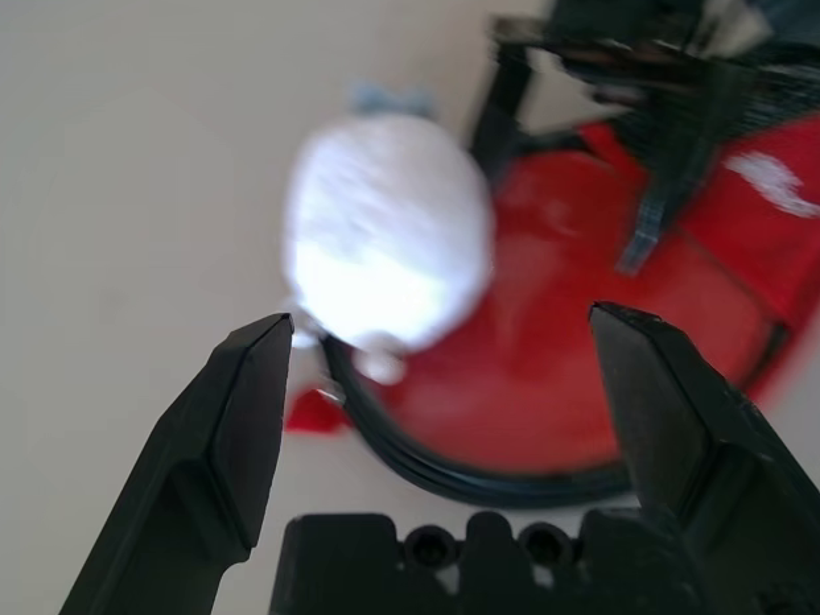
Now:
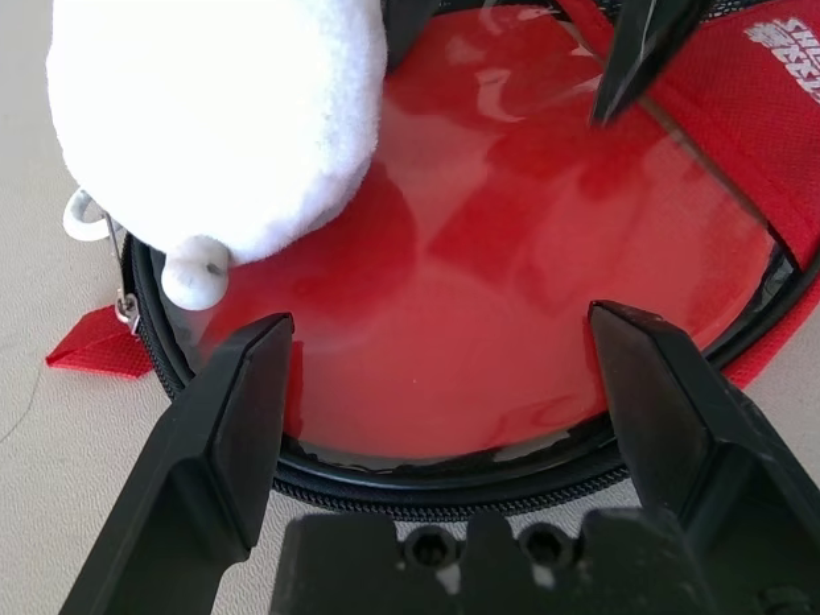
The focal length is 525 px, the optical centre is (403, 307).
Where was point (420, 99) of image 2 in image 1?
[499, 245]
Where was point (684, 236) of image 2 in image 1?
[690, 332]
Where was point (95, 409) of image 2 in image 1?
[311, 471]
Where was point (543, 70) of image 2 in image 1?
[582, 218]
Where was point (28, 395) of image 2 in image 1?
hidden
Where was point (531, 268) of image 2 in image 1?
[589, 361]
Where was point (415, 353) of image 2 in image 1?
[519, 422]
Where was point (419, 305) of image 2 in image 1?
[517, 390]
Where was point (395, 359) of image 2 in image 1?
[506, 427]
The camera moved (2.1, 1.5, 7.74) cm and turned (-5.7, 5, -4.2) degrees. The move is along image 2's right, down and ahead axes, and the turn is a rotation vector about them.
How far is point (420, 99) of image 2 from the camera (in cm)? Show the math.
Match in image 1: (499, 245)
Lens distortion: small
Corrected for the turn = (499, 245) rotated by (5.7, -5, 4.2) degrees = (460, 198)
Parallax in y = 198 - 99 = 99 px
Pixels from centre = 198 - 307 = -109 px
Depth = (focal length * move down - pixels from centre * move ahead) / parallax = (525 * 1.5 - (-109) * 7.74) / 99 = (787.5 - (-843.66)) / 99 = 1631.16 / 99 = 16.5 cm
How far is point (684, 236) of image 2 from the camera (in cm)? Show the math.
Match in image 1: (690, 332)
Lens distortion: small
Corrected for the turn = (690, 332) rotated by (5.7, -5, 4.2) degrees = (632, 298)
Parallax in y = 298 - 236 = 62 px
Pixels from centre = 298 - 307 = -9 px
Depth = (focal length * move down - pixels from centre * move ahead) / parallax = (525 * 1.5 - (-9) * 7.74) / 62 = (787.5 - (-69.66)) / 62 = 857.16 / 62 = 13.8 cm
